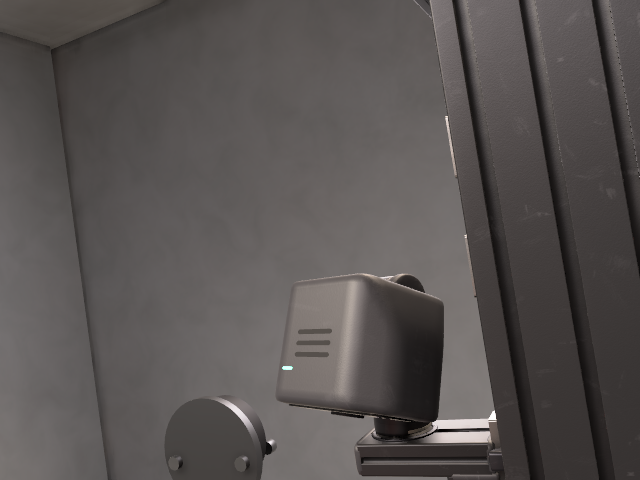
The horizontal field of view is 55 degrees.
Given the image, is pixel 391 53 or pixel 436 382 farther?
pixel 391 53

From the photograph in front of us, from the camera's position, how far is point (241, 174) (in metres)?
4.53

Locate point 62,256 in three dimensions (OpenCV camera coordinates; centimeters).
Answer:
(-214.1, 13.7, 510.0)

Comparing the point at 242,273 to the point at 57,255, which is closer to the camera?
the point at 242,273

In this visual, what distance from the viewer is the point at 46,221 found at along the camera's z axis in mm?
5013

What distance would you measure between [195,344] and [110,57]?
2.46m

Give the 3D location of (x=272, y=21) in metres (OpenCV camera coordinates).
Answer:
(-0.338, -1.557, 4.371)

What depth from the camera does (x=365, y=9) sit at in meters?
4.05

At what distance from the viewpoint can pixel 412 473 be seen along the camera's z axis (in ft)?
1.44

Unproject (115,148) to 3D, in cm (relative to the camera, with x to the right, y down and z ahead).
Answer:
(-169.4, -75.8, 508.1)

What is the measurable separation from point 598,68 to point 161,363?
492.3 centimetres

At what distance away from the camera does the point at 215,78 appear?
4.61 meters

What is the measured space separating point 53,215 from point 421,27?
329.7 centimetres

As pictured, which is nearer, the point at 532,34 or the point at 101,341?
the point at 532,34

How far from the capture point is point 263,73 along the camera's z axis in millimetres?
4418

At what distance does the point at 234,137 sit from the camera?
4.55m

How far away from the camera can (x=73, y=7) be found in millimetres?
4684

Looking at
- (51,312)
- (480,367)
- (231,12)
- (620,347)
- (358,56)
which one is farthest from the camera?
(51,312)

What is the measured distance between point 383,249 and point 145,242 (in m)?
2.05

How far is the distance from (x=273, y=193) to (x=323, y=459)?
1907 millimetres

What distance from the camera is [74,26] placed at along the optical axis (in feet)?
16.43

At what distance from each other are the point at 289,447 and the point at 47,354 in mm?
2058

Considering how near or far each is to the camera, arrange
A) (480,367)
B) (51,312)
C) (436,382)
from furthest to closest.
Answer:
1. (51,312)
2. (480,367)
3. (436,382)
